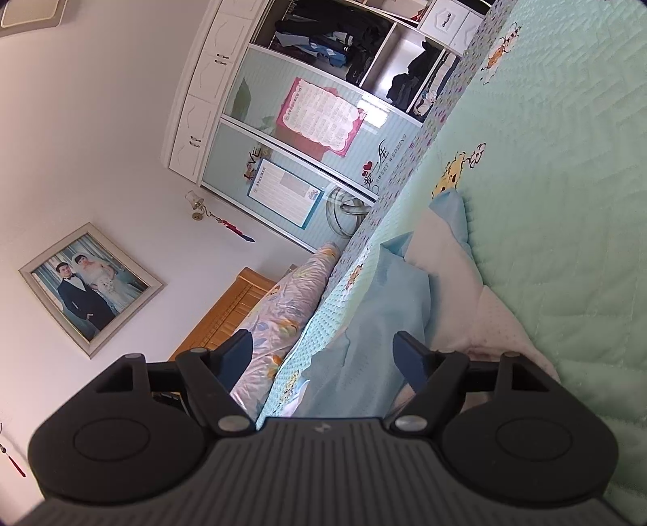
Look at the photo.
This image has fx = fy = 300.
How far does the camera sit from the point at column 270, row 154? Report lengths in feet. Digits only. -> 8.1
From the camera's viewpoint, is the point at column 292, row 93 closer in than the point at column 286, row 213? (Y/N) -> Y
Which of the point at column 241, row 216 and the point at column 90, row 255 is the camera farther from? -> point at column 241, row 216
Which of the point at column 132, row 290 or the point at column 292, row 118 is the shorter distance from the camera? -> point at column 132, row 290
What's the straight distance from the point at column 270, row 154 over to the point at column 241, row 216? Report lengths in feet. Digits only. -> 2.2
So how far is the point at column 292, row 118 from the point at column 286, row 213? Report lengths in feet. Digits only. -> 2.9
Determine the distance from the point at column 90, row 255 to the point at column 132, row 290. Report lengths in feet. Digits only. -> 1.5
